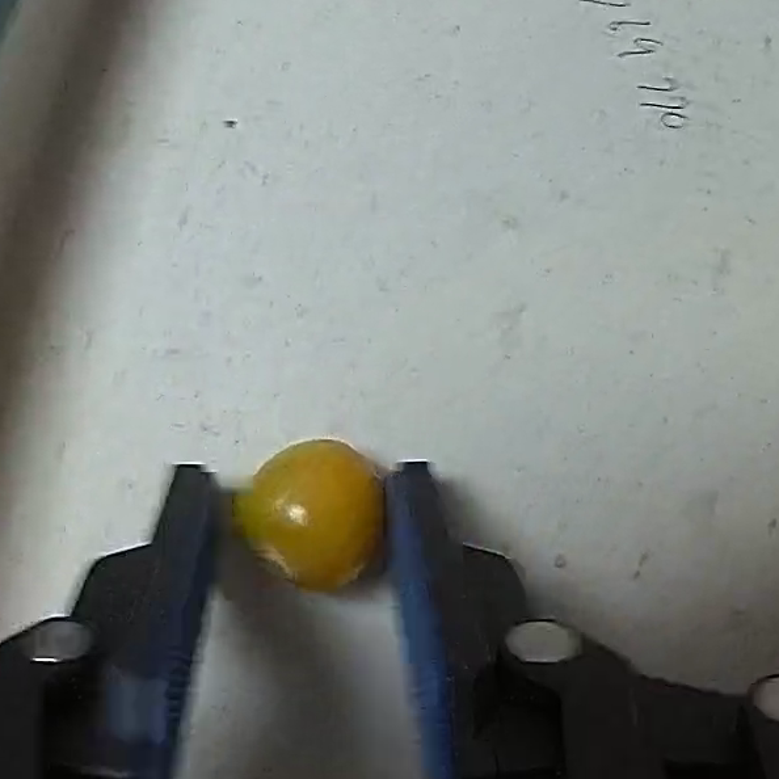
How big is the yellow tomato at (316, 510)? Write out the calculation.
Physical span ≈ 2.1 cm
Edge pixels: (261, 466), (373, 555)
Span in pixels = √((373 - 261)² + (555 - 466)²) = 143 px
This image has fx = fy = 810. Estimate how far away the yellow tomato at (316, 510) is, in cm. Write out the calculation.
Distance from the camera = focal length · physical span / span in pixels = 810 · 2.1 / 143 = 11.9 cm
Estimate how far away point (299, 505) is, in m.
0.112
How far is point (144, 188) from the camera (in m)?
0.148
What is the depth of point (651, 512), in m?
0.127
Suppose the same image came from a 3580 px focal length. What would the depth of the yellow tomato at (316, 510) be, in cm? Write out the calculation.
Distance from the camera = focal length · physical span / span in pixels = 3580 · 2.1 / 143 = 52.6 cm
